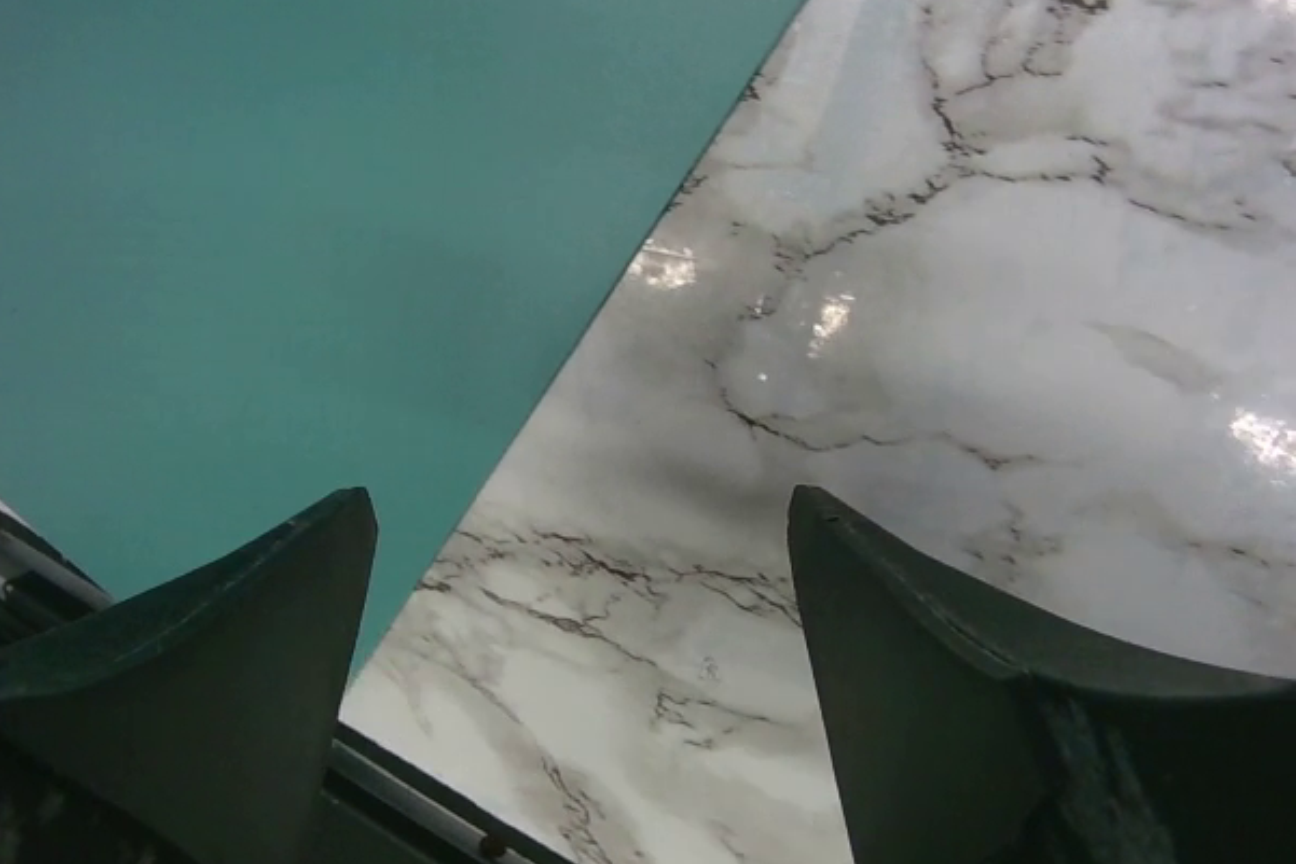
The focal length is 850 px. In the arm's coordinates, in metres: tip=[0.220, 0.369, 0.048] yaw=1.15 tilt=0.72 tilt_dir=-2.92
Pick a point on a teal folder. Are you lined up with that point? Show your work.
Teal folder: pixel (296, 162)
Spot straight below the gripper: (654, 449)
Gap right in the picture ≈ -0.084 m
Gap up in the picture ≈ 0.057 m
Picture right, in the arm's axes = (cos(yaw), sin(yaw)) = (cos(1.15), sin(1.15)) = (0.408, 0.913)
Picture up, in the arm's axes = (-sin(yaw), cos(yaw)) = (-0.913, 0.408)
Move = gap right × picture right + gap up × picture up = -0.084 × (0.408, 0.913) + 0.057 × (-0.913, 0.408) = (-0.086, -0.053) m
Target = tip + move = (0.220, 0.369) + (-0.086, -0.053) = (0.134, 0.316) m
Distance to move = √((-0.086)² + (-0.053)²) = 0.101 m
Lined up (within 0.02 m)? 0.101 ≥ 0.02, so no
